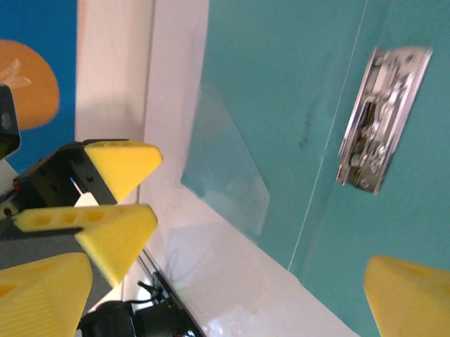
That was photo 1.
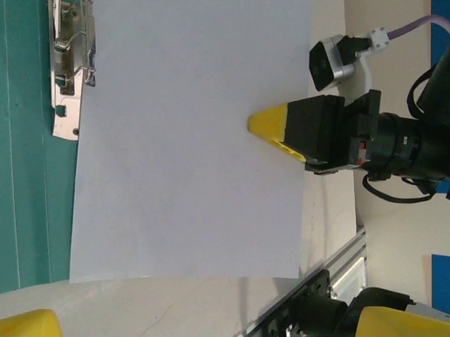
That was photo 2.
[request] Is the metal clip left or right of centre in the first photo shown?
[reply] Right
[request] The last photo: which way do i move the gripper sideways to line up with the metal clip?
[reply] Left
